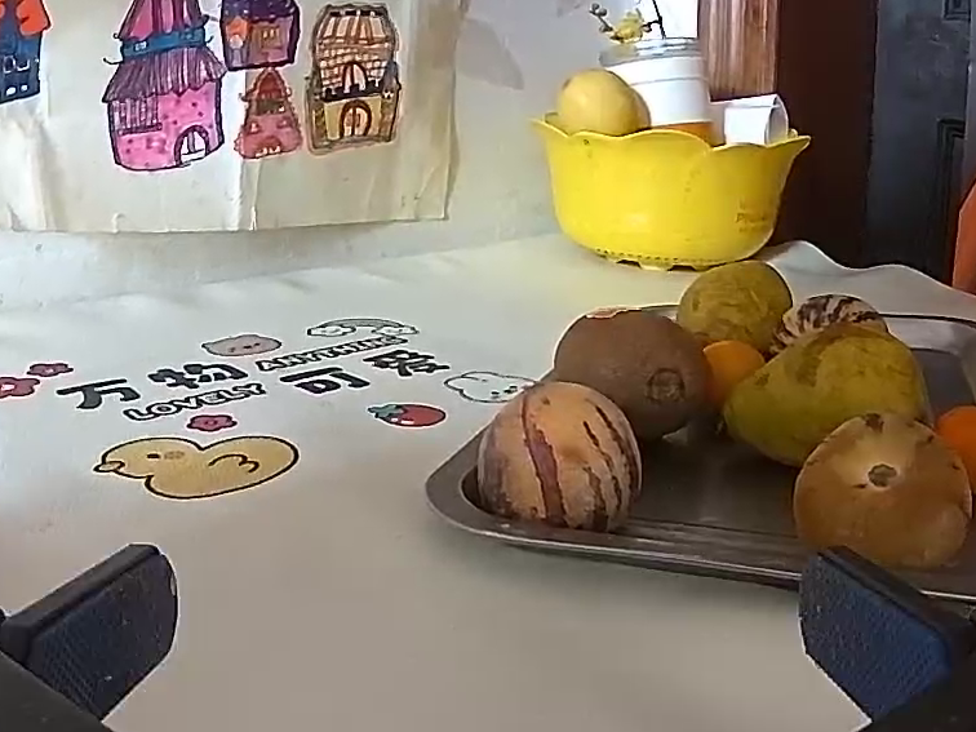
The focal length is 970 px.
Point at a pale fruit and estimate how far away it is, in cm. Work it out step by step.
Pixel: (603, 105)
Edge pixels: (558, 98), (647, 106)
Size in pixels = sqrt((647 - 558)^2 + (106 - 98)^2) = 89 px
Actual size: about 6.2 cm
Distance = focal length * actual size / size in pixels = 970 * 6.2 / 89 = 67.6 cm
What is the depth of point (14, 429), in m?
0.346
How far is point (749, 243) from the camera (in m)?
0.690
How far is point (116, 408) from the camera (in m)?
0.376
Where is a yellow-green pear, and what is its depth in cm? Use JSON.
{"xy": [829, 391], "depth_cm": 31.0}
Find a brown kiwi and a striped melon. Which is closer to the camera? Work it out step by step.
Brown kiwi: pixel (633, 369), depth: about 34.6 cm
Striped melon: pixel (558, 456), depth: about 26.4 cm
Depths: 26.4 < 34.6
Closer: striped melon
